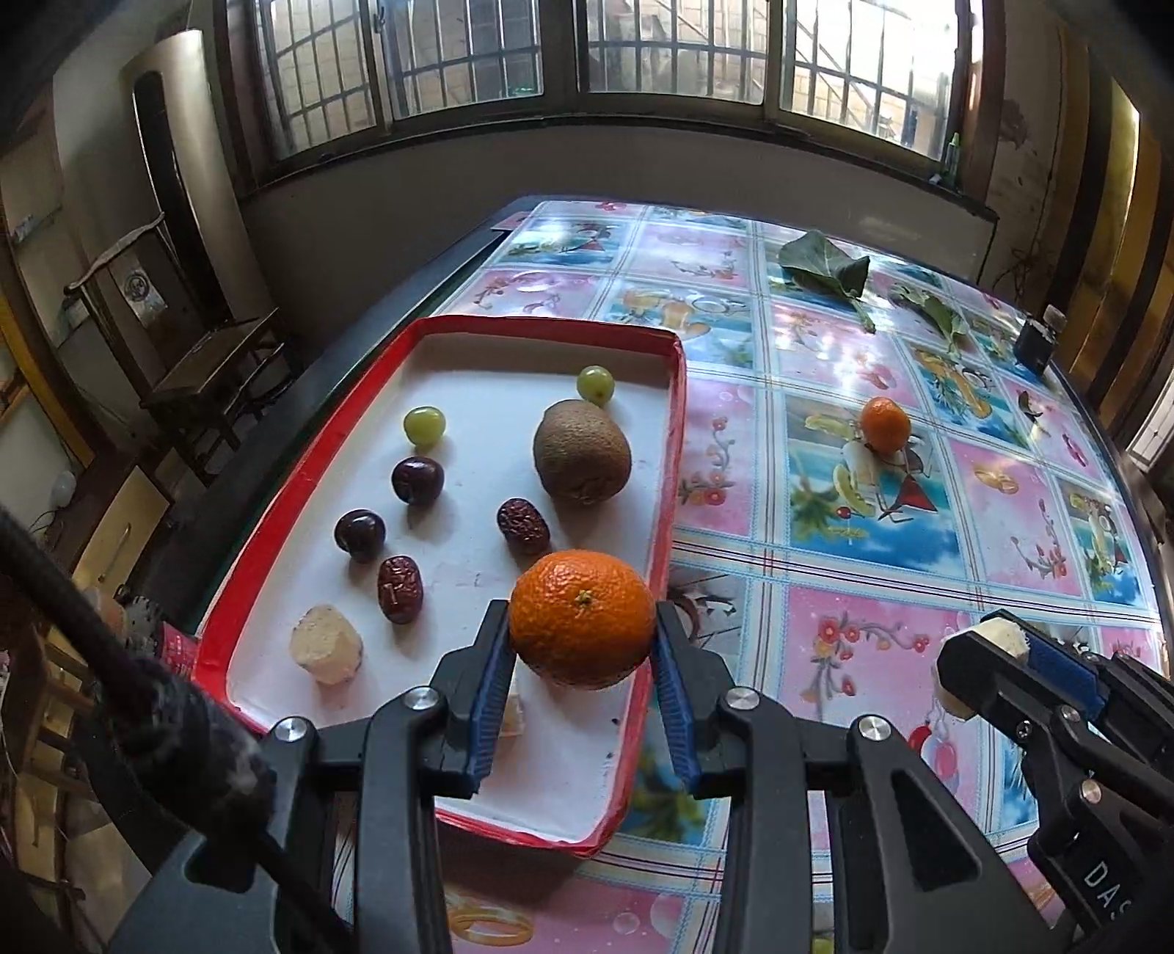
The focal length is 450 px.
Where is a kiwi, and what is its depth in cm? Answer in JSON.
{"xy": [582, 452], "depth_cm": 20.5}
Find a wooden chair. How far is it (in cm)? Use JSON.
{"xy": [213, 368], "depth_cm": 90.1}
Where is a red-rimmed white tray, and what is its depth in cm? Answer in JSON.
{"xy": [672, 470], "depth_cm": 21.0}
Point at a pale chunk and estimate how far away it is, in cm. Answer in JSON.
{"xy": [325, 644], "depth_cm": 15.9}
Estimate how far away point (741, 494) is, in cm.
23.7
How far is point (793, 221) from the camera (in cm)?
102.1
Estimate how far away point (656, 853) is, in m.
0.130
